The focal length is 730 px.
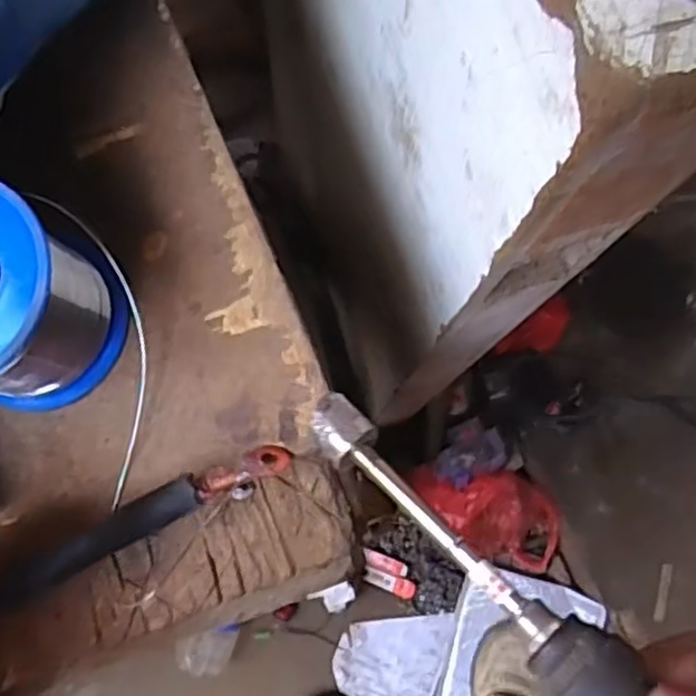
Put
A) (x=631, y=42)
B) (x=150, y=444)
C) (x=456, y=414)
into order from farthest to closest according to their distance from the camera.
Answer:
(x=456, y=414) > (x=150, y=444) > (x=631, y=42)

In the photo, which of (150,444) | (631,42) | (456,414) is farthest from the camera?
(456,414)

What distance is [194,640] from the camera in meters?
0.992

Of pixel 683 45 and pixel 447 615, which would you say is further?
pixel 447 615

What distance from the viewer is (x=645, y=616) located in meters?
0.978

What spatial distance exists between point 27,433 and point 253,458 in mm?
84

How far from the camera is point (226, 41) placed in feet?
2.963

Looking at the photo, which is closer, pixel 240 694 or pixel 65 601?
pixel 65 601

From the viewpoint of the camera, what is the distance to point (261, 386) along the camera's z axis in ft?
0.840

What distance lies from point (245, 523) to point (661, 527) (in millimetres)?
870

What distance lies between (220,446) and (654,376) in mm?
891

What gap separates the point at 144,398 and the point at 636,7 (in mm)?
190

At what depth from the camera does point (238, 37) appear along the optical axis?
0.897m

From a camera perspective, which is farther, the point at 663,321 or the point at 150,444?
the point at 663,321

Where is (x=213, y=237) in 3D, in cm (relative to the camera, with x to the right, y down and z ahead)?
(-4.9, -4.0, 26.5)

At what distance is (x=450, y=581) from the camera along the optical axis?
3.418 feet

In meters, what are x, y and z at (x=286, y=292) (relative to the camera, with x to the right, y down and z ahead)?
(-0.022, -0.019, 0.259)

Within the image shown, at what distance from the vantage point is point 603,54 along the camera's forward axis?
0.535ft

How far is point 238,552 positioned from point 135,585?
3.8 centimetres

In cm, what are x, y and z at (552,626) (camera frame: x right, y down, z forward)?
(4.6, 6.3, 16.5)

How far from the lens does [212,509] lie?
0.265m

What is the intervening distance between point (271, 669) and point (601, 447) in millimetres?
558

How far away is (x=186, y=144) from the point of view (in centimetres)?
27.2
